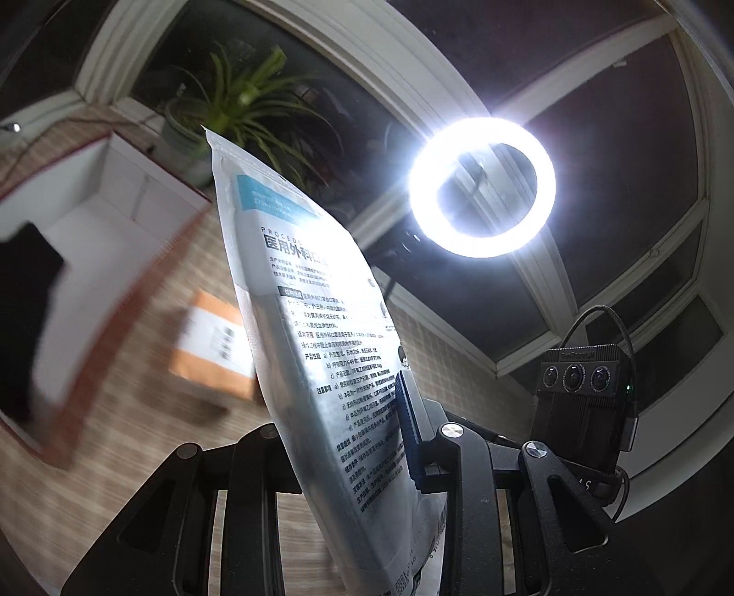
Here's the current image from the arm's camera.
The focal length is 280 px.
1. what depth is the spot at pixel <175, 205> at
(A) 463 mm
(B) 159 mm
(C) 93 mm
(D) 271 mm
(D) 271 mm
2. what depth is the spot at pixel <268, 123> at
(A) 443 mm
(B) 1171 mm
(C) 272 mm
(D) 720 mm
(A) 443 mm
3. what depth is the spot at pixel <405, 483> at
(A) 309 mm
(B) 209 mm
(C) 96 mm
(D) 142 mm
(C) 96 mm
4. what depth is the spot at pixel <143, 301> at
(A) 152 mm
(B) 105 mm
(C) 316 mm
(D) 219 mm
(D) 219 mm
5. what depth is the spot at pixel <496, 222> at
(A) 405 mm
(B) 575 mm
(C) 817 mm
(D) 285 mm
(B) 575 mm
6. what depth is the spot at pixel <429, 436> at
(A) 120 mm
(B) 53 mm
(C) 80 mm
(C) 80 mm
